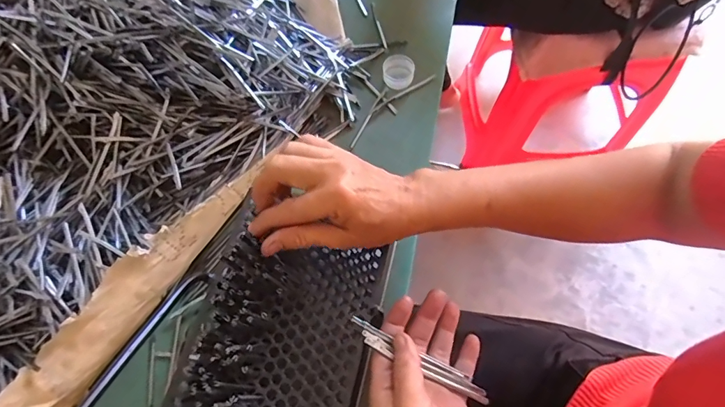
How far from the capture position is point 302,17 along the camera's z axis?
0.587 m

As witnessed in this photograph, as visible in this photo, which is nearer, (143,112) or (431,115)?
(143,112)

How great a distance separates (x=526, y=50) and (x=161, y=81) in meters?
0.631

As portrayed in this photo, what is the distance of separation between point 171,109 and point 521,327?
18.54 inches

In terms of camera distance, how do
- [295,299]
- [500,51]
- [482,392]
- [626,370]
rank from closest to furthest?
1. [482,392]
2. [295,299]
3. [626,370]
4. [500,51]

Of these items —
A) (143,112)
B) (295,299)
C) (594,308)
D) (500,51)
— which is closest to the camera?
(295,299)

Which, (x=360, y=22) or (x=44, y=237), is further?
(x=360, y=22)

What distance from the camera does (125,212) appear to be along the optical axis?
457 mm

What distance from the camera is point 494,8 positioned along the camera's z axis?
733 millimetres

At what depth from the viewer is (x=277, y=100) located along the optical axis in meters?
0.511

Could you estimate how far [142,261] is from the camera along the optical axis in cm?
41.4

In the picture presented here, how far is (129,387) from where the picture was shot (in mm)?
423

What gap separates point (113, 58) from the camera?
1.516ft

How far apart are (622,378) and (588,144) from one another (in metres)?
0.998

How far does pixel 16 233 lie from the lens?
16.84 inches

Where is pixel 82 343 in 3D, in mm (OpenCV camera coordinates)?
(-263, 132, 396)

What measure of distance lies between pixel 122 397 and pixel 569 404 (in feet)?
1.428

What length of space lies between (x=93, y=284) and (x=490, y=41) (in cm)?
113.6

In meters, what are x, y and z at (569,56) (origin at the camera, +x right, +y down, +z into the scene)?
(0.379, -0.269, 0.770)

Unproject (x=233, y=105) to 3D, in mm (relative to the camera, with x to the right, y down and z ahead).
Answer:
(-145, -110, 475)

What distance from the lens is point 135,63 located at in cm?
46.4

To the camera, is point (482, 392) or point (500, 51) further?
point (500, 51)

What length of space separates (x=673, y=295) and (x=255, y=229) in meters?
1.110
